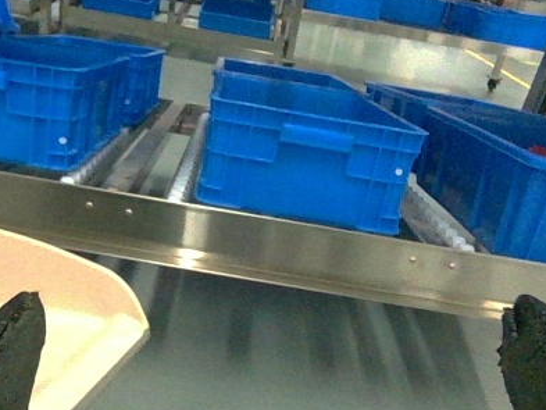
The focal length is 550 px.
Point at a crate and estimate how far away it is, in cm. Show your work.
Pixel: (299, 146)
Edges: (209, 128), (410, 165)
Span in pixels = sqrt((410 - 209)^2 + (165 - 128)^2) = 204 px
True span ≈ 29.0 cm
Distance from the camera = focal length * true span / span in pixels = 550 * 29.0 / 204 = 78.2 cm
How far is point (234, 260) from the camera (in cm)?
78.1
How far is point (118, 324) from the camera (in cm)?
31.0
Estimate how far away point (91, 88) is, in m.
0.921
